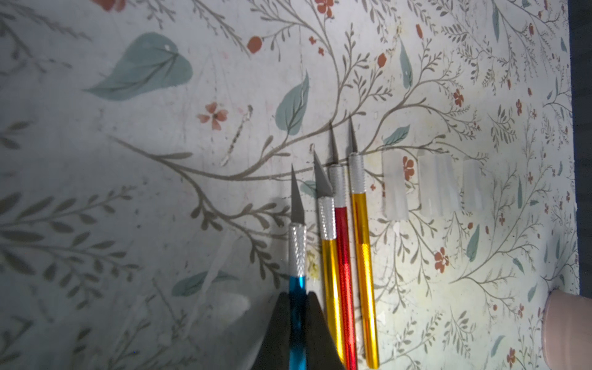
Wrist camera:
camera to point (89,100) distance pls
Give it in inches. Leave out the unit.
2.6
How far is it from point (218,171) over to point (82,239)? Give it in inches. Leave out the unit.
1.8
For point (368,168) and point (294,201), how much farther from the camera is the first? Give it in inches. Leave out the unit.
1.0
Give me the depth of point (109,60). Give it in inches. Leave out the unit.
2.7
Is the separation between point (413,169) and the camera under 4 inches?
No.
what is distance of point (218,171) to the camera
Give it in inches. Leave out the unit.
3.3
What's the camera depth reading for point (82,239)? Give it in inches. Leave out the unit.
2.6
